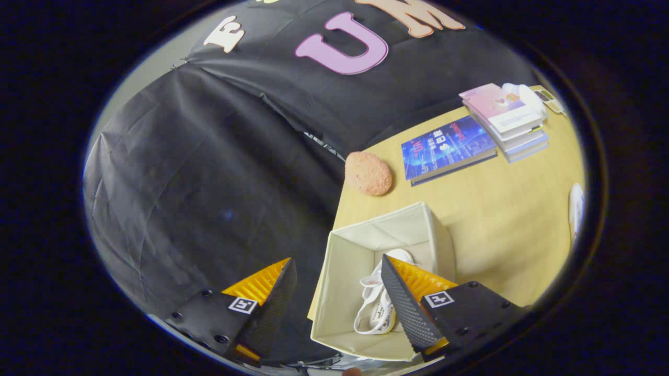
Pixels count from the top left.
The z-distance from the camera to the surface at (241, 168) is 56.9 cm.
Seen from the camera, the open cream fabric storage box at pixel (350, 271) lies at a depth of 31.9 cm.
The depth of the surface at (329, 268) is 28.9 cm.
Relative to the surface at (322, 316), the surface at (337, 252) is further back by 9.7 cm.
